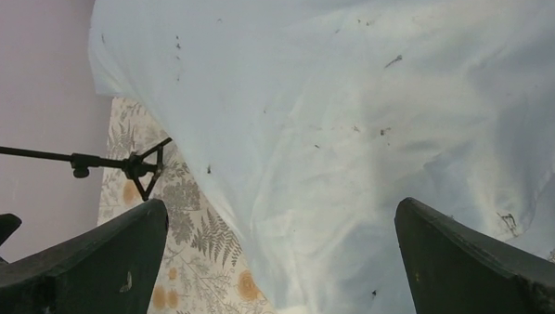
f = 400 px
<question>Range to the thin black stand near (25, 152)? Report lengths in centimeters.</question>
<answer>54.8</answer>
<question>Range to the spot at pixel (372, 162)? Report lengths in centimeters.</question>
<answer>28.1</answer>
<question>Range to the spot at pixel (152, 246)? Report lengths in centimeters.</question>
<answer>13.2</answer>
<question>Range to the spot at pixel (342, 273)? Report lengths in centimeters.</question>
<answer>31.7</answer>
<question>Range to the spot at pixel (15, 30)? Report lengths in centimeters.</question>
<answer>79.5</answer>
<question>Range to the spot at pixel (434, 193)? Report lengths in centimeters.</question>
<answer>27.2</answer>
